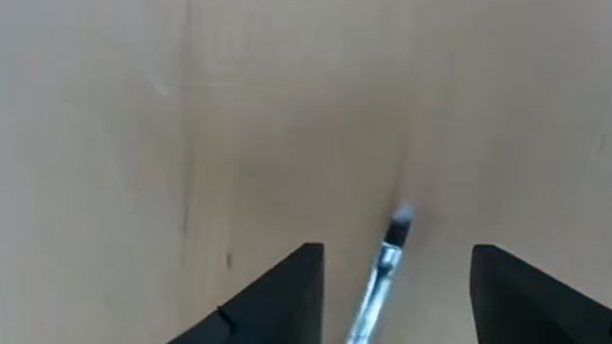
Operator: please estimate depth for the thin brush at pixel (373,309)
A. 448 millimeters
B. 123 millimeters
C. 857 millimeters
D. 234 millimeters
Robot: B
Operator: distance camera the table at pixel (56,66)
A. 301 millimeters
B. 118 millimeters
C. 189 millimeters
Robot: B
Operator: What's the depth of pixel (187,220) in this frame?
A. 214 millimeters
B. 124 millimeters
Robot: B
